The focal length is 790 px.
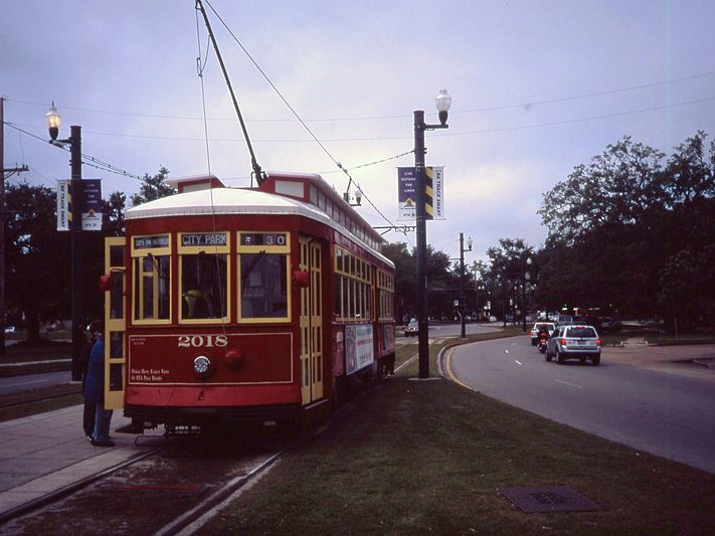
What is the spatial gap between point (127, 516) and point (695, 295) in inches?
1405

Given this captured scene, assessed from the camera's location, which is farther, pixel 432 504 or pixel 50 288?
pixel 50 288

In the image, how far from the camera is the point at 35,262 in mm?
51247

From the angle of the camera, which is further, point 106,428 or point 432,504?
point 106,428

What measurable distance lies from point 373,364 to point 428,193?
192 inches

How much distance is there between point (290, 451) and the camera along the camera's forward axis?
10.2 metres

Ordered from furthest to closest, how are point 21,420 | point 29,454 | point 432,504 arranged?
point 21,420 > point 29,454 > point 432,504

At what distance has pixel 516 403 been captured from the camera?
667 inches

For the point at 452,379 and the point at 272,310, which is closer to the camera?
the point at 272,310

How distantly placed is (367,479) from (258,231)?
3.77m

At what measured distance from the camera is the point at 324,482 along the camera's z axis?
313 inches

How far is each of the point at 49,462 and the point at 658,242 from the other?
60.1m

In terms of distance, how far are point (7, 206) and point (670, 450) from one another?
4996 centimetres

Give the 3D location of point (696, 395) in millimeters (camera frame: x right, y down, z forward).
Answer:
(8094, 3051, 18897)

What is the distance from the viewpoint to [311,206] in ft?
41.1

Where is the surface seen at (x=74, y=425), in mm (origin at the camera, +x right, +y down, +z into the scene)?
(-4717, 2635, 13076)

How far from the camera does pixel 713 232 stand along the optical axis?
38496mm

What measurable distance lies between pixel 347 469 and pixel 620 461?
3.21 metres

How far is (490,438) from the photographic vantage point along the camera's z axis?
10851mm

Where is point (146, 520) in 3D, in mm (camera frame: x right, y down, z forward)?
(-1787, 2135, 6635)

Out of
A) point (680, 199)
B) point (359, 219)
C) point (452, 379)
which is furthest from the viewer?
point (680, 199)

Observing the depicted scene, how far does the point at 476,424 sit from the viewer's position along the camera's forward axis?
12305mm

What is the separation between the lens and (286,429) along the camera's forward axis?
37.1 ft
